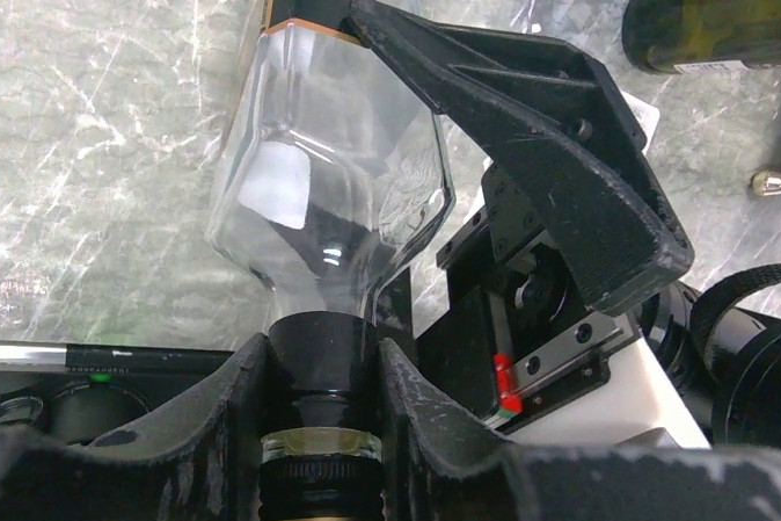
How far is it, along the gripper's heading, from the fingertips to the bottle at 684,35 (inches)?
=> 10.6
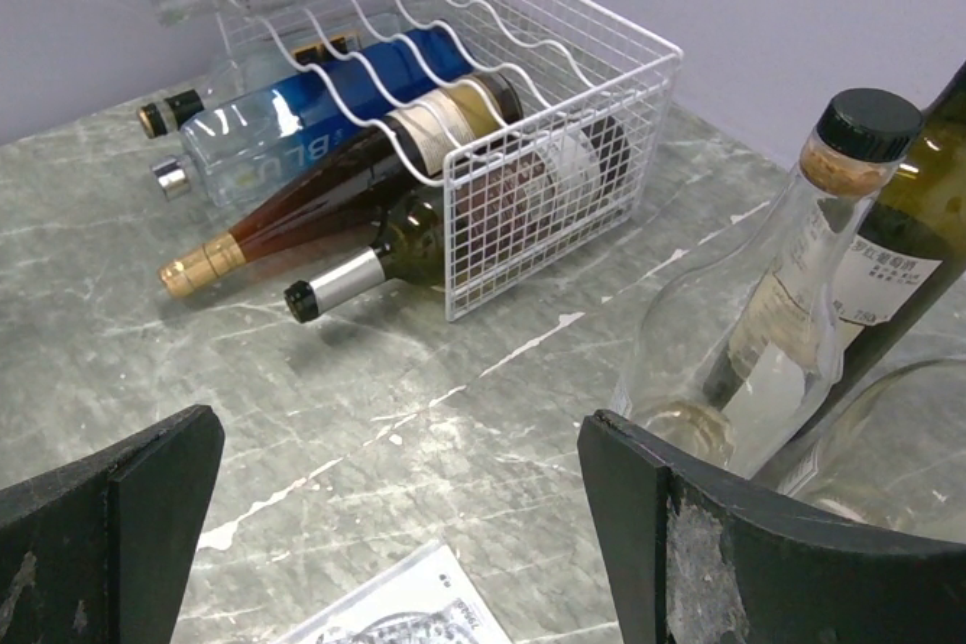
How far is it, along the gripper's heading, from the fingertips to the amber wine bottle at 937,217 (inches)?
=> 5.0
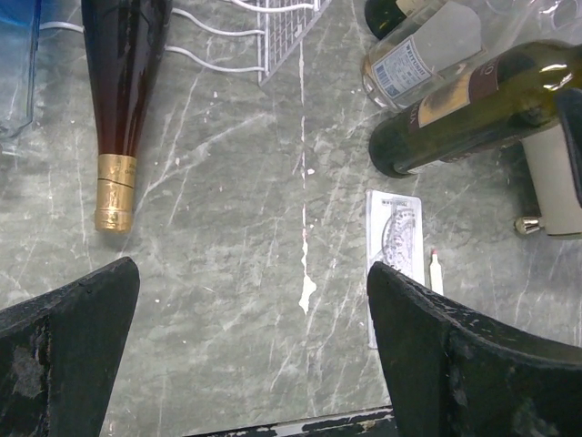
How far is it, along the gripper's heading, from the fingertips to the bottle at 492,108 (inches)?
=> 7.7
